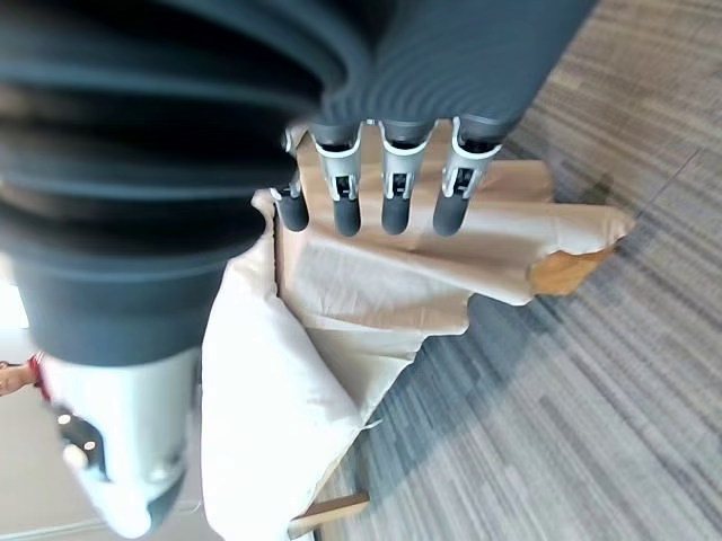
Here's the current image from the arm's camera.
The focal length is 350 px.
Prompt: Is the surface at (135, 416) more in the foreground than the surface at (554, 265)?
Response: Yes

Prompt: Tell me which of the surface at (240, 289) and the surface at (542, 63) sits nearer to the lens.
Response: surface at (542, 63)

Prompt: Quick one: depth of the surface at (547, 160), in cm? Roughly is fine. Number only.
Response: 77

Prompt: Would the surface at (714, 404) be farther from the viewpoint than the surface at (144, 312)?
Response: Yes

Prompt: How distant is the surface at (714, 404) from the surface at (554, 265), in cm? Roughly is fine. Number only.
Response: 30

